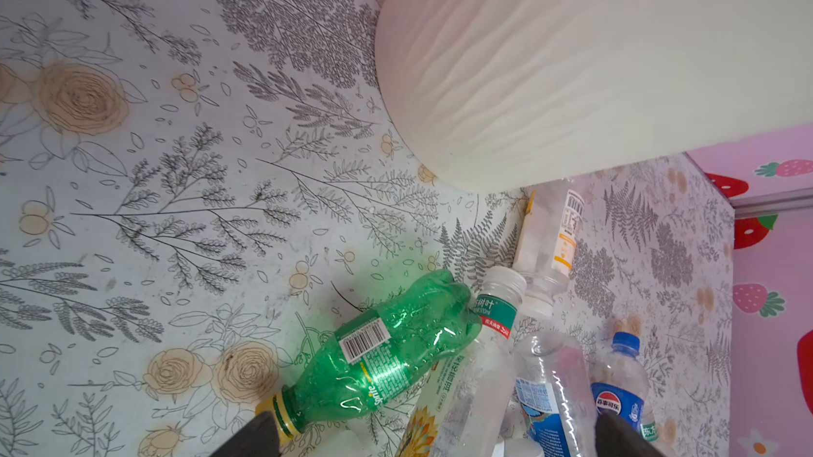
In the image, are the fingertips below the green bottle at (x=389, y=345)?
Yes.
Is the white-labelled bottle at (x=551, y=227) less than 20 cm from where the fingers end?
no
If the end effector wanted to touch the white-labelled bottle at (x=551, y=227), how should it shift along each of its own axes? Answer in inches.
Shift 4.7 in right, 1.9 in down and 9.5 in forward.
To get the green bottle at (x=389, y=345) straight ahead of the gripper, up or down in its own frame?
To aim directly at the green bottle at (x=389, y=345), the end effector must shift, in its own frame, down.
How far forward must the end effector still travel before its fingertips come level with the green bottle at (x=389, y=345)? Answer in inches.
About 4.2 in along the axis.
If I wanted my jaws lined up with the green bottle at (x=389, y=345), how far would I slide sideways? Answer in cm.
It comes to 3.1 cm left.
